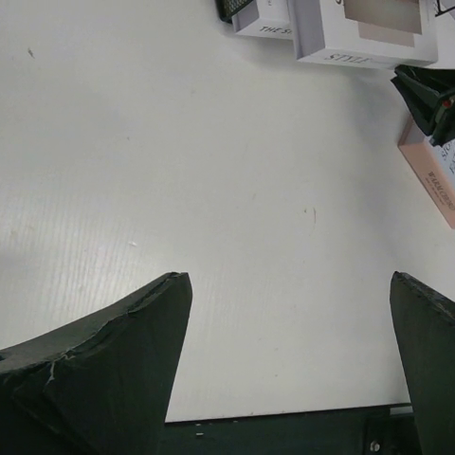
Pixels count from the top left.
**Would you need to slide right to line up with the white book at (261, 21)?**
No.

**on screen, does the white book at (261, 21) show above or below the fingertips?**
The white book at (261, 21) appears above the fingertips in the picture.

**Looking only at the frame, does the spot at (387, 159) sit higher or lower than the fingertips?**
The spot at (387, 159) is higher in the frame.

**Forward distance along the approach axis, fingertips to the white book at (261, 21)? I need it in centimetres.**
About 32.1 centimetres, forward only.

